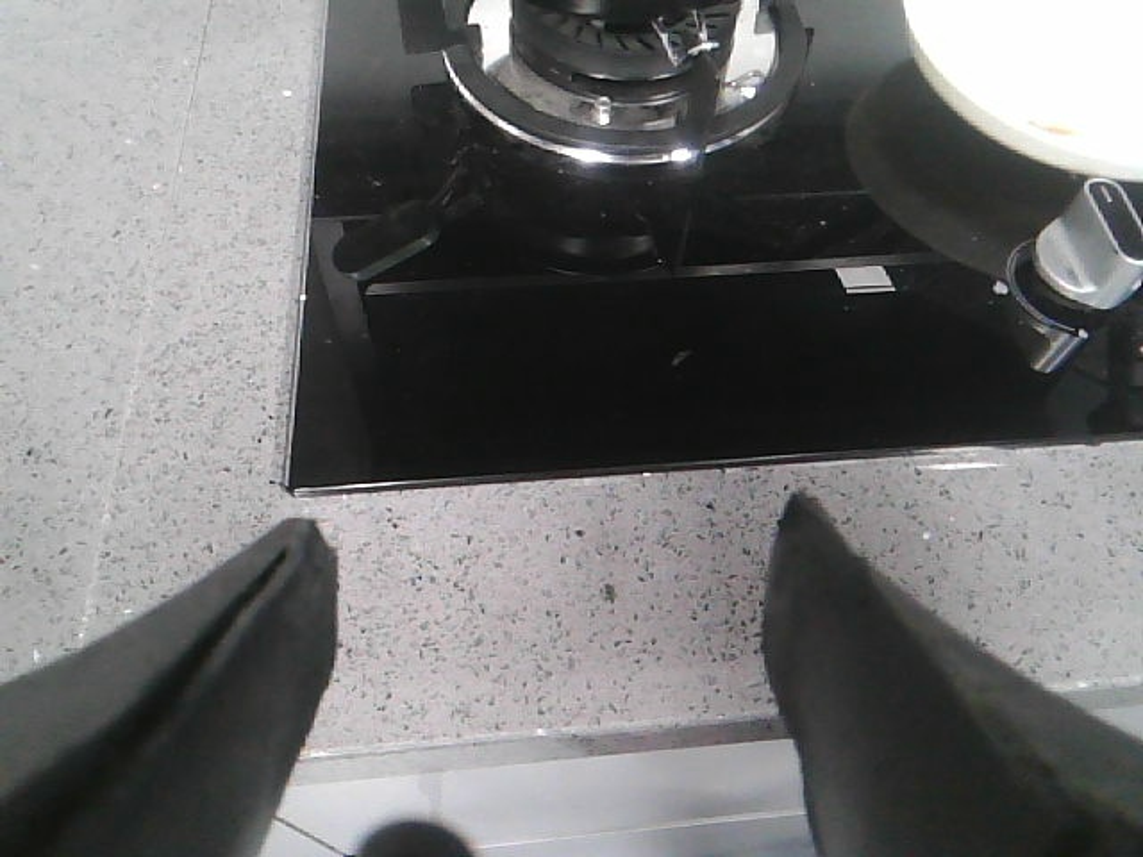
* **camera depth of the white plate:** 43.0 cm.
